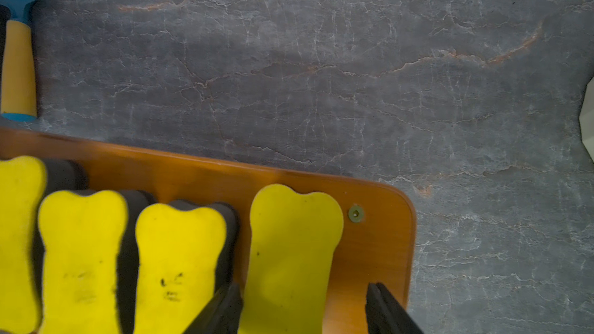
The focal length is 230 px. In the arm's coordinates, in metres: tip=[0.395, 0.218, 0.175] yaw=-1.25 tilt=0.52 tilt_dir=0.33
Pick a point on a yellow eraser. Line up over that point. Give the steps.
Yellow eraser: at (291, 245)
Where the gripper would land: (302, 299)
Error right in the image ≈ -0.005 m
Error up in the image ≈ 0.021 m
Image right, in the arm's axes = (cos(yaw), sin(yaw)) = (cos(-1.25), sin(-1.25)) = (0.315, -0.949)
Image up, in the arm's axes = (-sin(yaw), cos(yaw)) = (0.949, 0.315)
Move = error right × image right + error up × image up = -0.005 × (0.315, -0.949) + 0.021 × (0.949, 0.315) = (0.018, 0.011) m
New position = tip + move = (0.395, 0.218) + (0.018, 0.011) = (0.413, 0.229) m
Distance to move = √(0.018² + 0.011²) = 0.021 m
Already lined up (within 0.02 m)? 0.021 ≥ 0.02, so no
